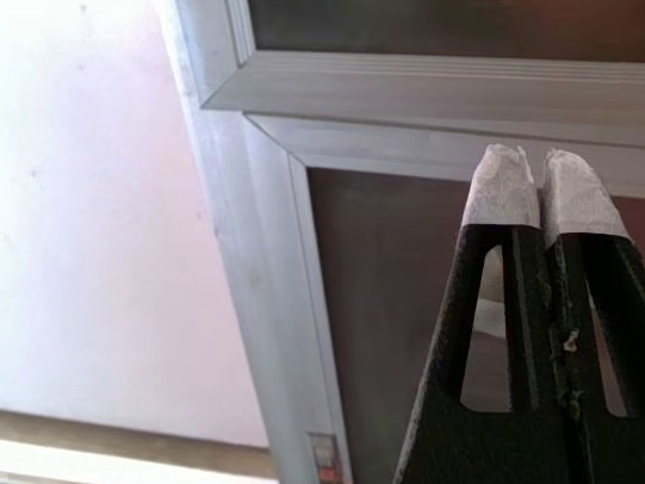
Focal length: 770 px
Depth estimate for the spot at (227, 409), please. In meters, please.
Depth: 1.094 m.

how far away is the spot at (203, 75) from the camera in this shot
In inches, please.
The depth is 17.7 in.

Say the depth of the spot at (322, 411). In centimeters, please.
63.2 cm.

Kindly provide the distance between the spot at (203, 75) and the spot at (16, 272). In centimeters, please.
approx 63.8 cm

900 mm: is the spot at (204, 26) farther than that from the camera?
Nope

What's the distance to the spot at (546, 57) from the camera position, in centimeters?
Roughly 39.0 cm from the viewpoint.

